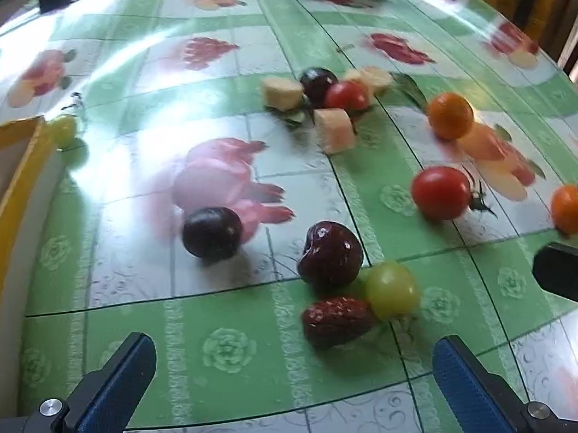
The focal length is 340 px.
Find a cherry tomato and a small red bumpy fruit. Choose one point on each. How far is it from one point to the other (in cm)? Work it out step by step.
Cherry tomato: pixel (438, 190), depth ≈ 16.4 cm
Small red bumpy fruit: pixel (338, 320), depth ≈ 13.5 cm
Offset across the image ≈ 8.4 cm
Depth offset = 16.4 - 13.5 = 2.9 cm
Distance = sqrt(offset across the image^2 + depth offset^2) = sqrt(8.4^2 + 2.9^2) = 8.9 cm
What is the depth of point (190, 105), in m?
0.236
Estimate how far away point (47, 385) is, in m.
0.128
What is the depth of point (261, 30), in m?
0.312
